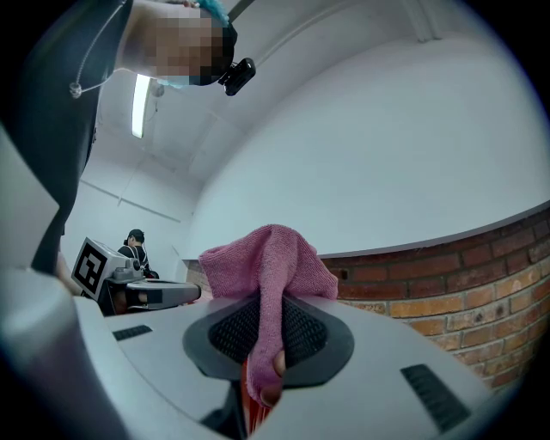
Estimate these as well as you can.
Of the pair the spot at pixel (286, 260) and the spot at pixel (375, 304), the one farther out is the spot at pixel (375, 304).
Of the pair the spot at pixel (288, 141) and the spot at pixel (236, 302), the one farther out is the spot at pixel (288, 141).
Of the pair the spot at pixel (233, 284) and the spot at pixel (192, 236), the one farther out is the spot at pixel (192, 236).
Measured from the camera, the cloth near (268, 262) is 10 cm away.
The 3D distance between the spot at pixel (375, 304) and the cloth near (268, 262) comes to 43 cm.
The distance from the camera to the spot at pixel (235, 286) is 10 cm.
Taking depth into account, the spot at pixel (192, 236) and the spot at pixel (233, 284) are 164 cm apart.
